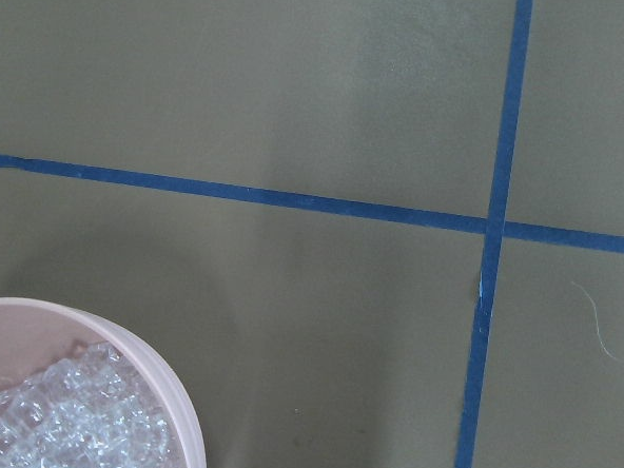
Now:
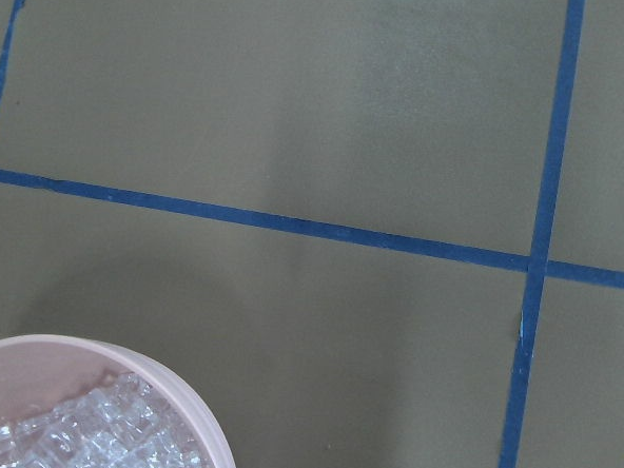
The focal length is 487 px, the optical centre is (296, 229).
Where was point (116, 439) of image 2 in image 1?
[84, 404]
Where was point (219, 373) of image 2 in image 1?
[189, 342]
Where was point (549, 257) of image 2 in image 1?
[506, 219]
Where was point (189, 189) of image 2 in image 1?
[156, 163]
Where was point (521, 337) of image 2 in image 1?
[480, 297]
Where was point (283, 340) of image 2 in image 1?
[250, 308]
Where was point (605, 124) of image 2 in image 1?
[558, 89]
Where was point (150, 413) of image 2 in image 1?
[118, 380]
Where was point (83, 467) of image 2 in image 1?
[51, 432]
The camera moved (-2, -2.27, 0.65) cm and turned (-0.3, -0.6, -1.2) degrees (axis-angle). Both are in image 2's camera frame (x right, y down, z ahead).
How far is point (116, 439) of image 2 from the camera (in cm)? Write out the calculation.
In image 1: (84, 404)
Lens distortion: small
Without the rotation = (84, 404) rotated by (0.3, 0.6, 1.2) degrees = (87, 396)
Parallax in y = 396 - 439 = -43 px
Pixels from centre = 396 - 229 = 167 px
Depth = (focal length × move down - pixels from centre × move ahead) / parallax = (487 × (-2.27) - 167 × 0.65) / (-43) = (-1105.49 - 108.55) / (-43) = -1214.04 / (-43) = 28.2 cm
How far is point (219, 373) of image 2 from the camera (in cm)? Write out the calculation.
In image 1: (189, 342)
Lens distortion: small
Without the rotation = (189, 342) rotated by (0.3, 0.6, 1.2) degrees = (192, 337)
Parallax in y = 337 - 373 = -36 px
Pixels from centre = 337 - 229 = 108 px
Depth = (focal length × move down - pixels from centre × move ahead) / parallax = (487 × (-2.27) - 108 × 0.65) / (-36) = (-1105.49 - 70.2) / (-36) = -1175.69 / (-36) = 32.7 cm
